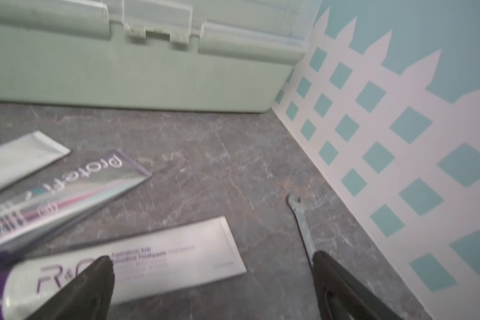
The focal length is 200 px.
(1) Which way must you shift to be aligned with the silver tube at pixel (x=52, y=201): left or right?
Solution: left
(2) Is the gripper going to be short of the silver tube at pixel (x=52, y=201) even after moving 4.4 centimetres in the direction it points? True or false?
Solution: true
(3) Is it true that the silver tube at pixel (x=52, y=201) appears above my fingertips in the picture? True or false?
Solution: true
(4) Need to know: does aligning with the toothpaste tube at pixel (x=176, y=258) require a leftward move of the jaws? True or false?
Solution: true
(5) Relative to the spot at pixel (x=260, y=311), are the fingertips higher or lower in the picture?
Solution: higher
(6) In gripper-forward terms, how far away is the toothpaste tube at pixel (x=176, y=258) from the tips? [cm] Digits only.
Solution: 4.1
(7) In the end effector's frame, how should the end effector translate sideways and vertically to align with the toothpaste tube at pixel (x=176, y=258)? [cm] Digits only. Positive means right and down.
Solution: (-2.7, 4.1)
